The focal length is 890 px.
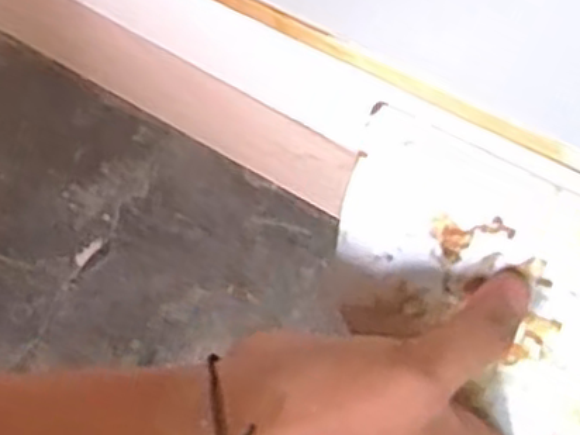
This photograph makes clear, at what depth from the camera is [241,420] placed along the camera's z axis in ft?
1.060

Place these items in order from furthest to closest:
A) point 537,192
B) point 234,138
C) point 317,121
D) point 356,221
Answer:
point 234,138 > point 317,121 > point 356,221 > point 537,192

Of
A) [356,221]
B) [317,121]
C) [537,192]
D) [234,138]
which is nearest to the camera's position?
[537,192]

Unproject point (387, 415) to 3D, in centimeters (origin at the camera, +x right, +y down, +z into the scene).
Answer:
(3.4, 7.0, 31.7)

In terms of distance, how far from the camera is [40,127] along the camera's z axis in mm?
987

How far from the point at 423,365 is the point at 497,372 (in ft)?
0.211

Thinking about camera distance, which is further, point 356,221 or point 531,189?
point 356,221

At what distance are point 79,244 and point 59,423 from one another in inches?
25.57

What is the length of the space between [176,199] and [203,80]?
0.691 ft

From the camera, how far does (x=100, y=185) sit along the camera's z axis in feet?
3.160

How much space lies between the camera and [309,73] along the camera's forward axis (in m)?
0.695

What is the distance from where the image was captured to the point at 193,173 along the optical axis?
3.162 feet

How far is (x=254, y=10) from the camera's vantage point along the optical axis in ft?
1.085

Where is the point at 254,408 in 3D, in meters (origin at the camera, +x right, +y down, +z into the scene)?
(-0.013, 0.068, 0.324)

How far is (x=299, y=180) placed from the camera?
91.9 cm

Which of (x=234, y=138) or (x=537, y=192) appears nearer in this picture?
(x=537, y=192)

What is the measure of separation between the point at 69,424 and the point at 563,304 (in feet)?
0.596

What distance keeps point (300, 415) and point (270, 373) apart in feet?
0.067

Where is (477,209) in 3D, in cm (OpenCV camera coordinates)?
(7.0, -0.3, 32.9)

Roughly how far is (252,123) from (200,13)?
13.8cm

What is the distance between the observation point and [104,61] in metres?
0.916

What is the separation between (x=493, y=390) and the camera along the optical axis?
1.207 ft
